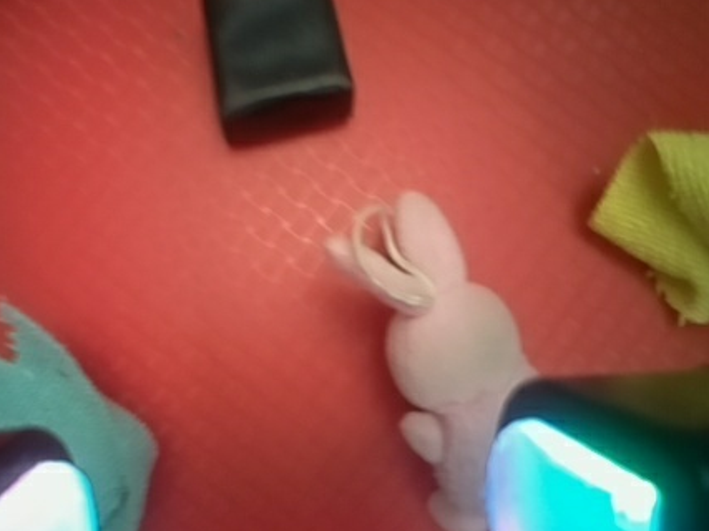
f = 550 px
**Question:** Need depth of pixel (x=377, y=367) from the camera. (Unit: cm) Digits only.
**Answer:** 17.8

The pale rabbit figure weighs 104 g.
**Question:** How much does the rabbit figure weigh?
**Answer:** 104 g

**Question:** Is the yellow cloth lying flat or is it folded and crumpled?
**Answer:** The yellow cloth is folded and crumpled rather than lying flat.

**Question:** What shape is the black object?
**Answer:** Rectangular block

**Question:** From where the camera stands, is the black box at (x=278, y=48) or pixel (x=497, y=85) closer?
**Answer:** black box at (x=278, y=48)

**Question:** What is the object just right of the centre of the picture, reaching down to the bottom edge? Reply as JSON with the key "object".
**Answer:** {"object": "pale pink rabbit figurine"}

